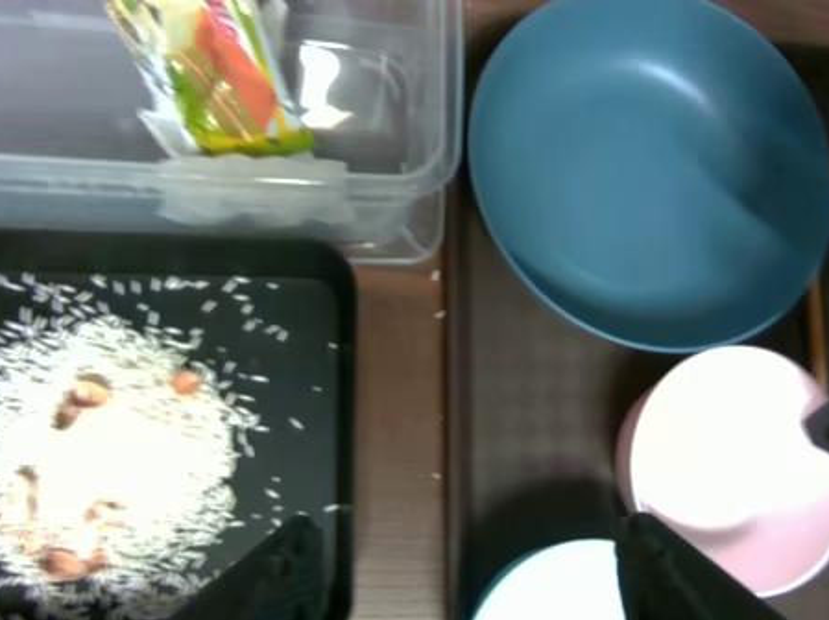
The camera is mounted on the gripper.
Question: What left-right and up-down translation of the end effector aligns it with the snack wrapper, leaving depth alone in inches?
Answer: Move 4.4 in to the left and 2.9 in up to align with the snack wrapper.

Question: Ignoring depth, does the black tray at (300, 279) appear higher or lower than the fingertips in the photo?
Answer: In the photo, the black tray at (300, 279) appears higher than the fingertips.

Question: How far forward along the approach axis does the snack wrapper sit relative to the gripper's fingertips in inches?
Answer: 8.0 in or so.

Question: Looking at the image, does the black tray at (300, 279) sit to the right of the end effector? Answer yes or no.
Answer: No.

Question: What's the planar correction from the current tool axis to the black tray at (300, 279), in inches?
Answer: The sideways and vertical offset from the gripper's axis to the black tray at (300, 279) is 3.4 in to the left and 1.6 in down.

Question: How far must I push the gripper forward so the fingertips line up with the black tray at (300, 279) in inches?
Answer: 8.8 in.

